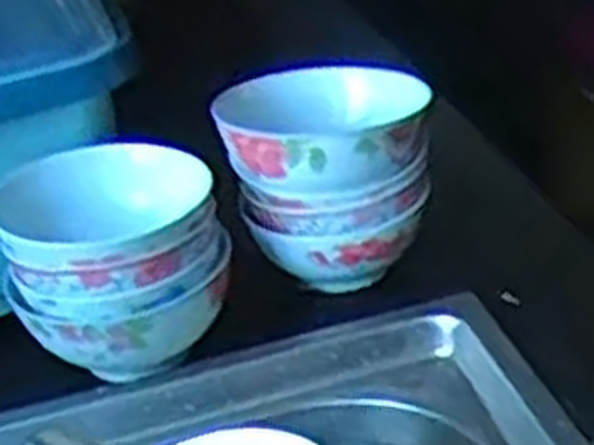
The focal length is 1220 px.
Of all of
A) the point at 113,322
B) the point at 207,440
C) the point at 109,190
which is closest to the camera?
the point at 207,440

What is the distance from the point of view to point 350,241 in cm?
69.8

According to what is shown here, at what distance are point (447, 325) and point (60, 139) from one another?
0.242m

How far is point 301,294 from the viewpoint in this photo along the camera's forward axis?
731mm

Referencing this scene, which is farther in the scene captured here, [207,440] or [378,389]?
[378,389]

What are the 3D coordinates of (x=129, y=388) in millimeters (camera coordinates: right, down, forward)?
(-90, 90, 673)

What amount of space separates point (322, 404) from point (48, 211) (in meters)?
0.180

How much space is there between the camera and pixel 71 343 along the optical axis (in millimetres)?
649

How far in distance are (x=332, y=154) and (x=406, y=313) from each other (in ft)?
0.357

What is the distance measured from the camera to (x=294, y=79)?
0.754 metres

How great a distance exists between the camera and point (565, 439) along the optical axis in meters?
0.591

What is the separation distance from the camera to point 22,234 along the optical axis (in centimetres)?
64.6

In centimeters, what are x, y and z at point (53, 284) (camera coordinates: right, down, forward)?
(-12.2, 3.2, 63.6)

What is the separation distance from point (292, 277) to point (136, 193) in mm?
105

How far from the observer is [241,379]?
2.233ft

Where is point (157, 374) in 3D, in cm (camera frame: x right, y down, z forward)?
(-7.6, 8.4, 67.9)

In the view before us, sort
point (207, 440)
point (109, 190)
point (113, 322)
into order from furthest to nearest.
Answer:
1. point (109, 190)
2. point (113, 322)
3. point (207, 440)

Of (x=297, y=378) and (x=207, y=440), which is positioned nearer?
(x=207, y=440)

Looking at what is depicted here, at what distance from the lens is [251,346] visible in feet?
2.273

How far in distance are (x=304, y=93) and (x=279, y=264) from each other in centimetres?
10.8

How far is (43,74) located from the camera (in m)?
0.682

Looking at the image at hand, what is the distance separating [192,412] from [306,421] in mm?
62
